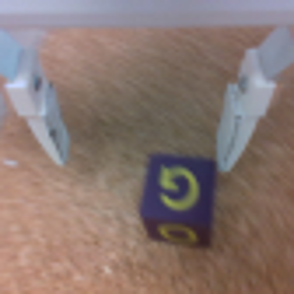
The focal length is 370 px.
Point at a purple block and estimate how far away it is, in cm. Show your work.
Pixel: (176, 204)
Edges: (146, 197), (212, 202)
Apparent size = sqrt((212 - 146)**2 + (202 - 197)**2) = 66 px
True size ~ 3.1 cm
Depth = focal length * true size / apparent size = 370 * 3.1 / 66 = 17.4 cm
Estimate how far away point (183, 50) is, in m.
0.273
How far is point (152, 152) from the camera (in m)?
0.231
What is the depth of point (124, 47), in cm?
28.3
